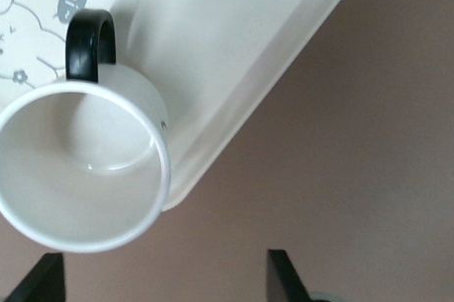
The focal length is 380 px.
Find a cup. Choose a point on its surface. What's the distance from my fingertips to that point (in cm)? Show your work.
Where the fingertips would meet: at (167, 263), depth ≈ 16.4 cm
Cup: at (76, 161), depth ≈ 28.1 cm
Forward = object depth - fingertip depth = 28.1 - 16.4 = 11.7 cm
Right of the fingertips ≈ -7.4 cm
Down from the fingertips ≈ -3.1 cm
Distance = √(forward² + right² + down²) = √(11.7² + (-7.4)² + (-3.1)²) = 14.2 cm
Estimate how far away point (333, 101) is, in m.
0.281
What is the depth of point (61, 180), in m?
0.248
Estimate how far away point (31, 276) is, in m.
0.131
